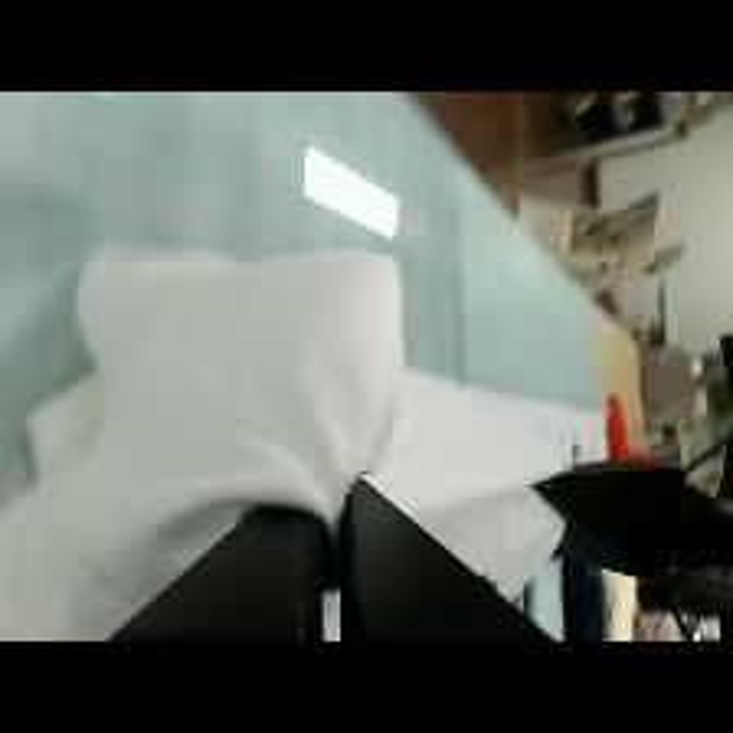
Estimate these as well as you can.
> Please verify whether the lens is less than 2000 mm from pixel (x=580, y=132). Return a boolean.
False
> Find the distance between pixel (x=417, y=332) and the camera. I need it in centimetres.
79.7 cm
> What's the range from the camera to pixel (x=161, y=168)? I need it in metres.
0.455 m
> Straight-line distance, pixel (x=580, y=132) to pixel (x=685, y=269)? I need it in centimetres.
88.6 cm
